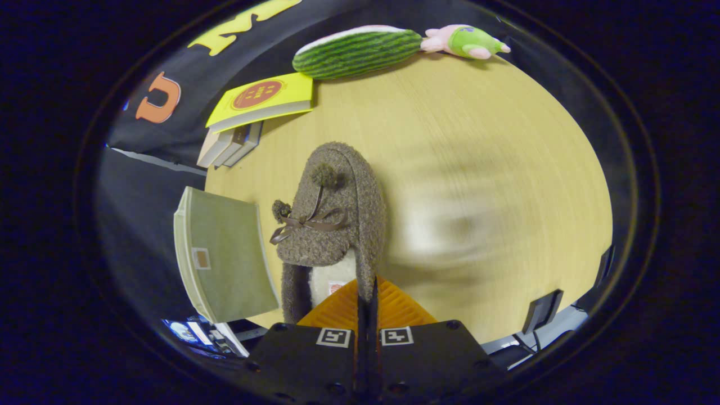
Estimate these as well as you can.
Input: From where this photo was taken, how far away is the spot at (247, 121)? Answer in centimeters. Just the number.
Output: 31.3
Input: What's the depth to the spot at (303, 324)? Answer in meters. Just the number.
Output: 0.076
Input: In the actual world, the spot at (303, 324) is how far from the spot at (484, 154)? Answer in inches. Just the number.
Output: 10.6
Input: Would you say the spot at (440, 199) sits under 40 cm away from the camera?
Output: Yes
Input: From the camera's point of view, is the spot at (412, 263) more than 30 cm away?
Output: No
